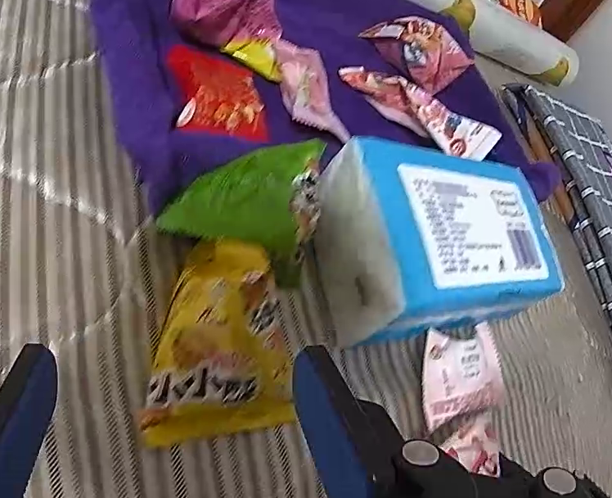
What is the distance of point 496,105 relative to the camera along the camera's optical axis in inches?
16.70

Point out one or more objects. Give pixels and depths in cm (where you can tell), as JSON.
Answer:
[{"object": "purple towel", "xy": [135, 68], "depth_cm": 21.4}, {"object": "yellow snack bag", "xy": [217, 355], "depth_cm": 17.9}, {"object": "green bag", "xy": [254, 199], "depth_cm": 19.6}, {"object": "grey checked cloth", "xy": [609, 224]}]

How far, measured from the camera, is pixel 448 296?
0.23 meters

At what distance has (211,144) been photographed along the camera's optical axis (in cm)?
21.5

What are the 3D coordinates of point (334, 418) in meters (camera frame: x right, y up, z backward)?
(0.007, -0.032, -0.094)

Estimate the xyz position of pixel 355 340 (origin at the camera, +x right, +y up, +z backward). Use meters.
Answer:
(0.025, -0.043, -0.240)

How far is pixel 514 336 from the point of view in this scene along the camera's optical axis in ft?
1.12

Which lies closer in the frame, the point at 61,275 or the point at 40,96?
the point at 61,275

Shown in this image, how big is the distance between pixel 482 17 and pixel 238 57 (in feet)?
1.11

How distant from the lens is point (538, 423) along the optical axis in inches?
12.43

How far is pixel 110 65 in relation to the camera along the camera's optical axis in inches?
8.20

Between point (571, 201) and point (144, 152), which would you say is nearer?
point (144, 152)

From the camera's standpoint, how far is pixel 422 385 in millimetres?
269

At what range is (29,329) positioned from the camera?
17.5cm

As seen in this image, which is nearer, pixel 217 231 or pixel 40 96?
pixel 217 231

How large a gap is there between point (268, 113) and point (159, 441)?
0.643 feet

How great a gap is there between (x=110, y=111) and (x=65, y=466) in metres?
0.18

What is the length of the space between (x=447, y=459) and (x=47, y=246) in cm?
18.1
